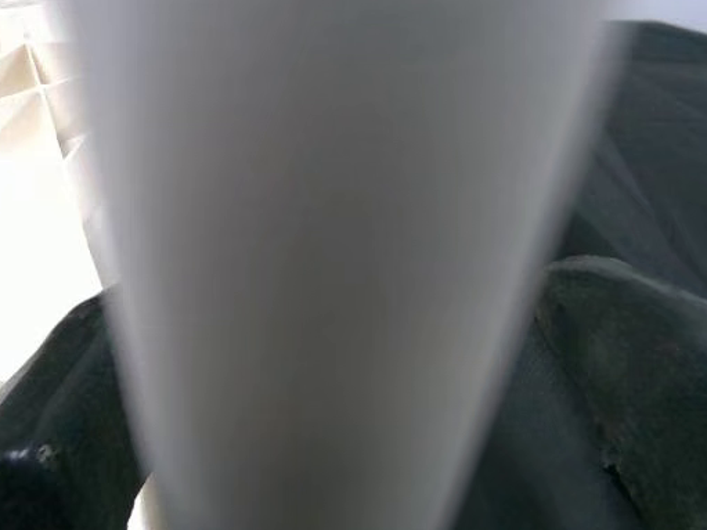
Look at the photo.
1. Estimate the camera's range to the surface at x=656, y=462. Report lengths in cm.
The camera is 7.0 centimetres from the surface at x=656, y=462.
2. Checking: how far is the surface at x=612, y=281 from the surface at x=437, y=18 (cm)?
It's about 5.3 centimetres.
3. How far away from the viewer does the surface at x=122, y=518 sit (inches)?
That's 2.9 inches.
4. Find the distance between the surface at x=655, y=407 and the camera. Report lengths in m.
Close to 0.072 metres.
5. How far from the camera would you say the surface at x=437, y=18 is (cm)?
The camera is 7.3 centimetres from the surface at x=437, y=18.
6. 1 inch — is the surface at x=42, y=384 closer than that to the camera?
no
